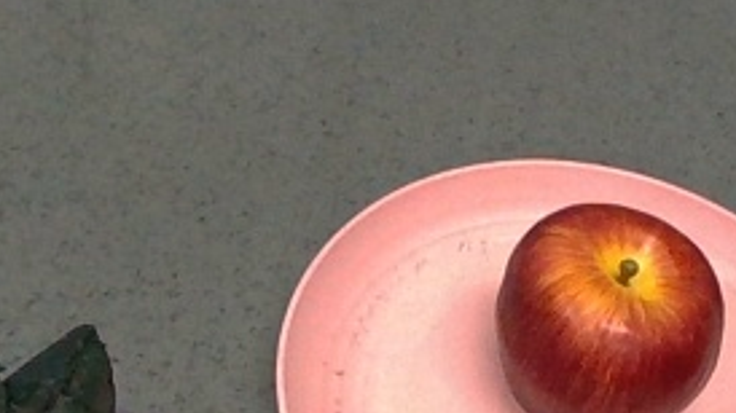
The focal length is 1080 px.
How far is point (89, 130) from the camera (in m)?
0.501
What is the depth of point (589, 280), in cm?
35.6
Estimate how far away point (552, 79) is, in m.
0.573
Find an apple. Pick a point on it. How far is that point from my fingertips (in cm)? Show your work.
Where the fingertips would meet: pixel (558, 369), depth ≈ 10.2 cm
Apple: pixel (608, 312), depth ≈ 35.0 cm
Forward = object depth − fingertip depth = 35.0 − 10.2 = 24.8 cm
Right of the fingertips ≈ 4.1 cm
Down from the fingertips ≈ 2.6 cm
Distance = √(forward² + right² + down²) = √(24.8² + 4.1² + 2.6²) = 25.3 cm
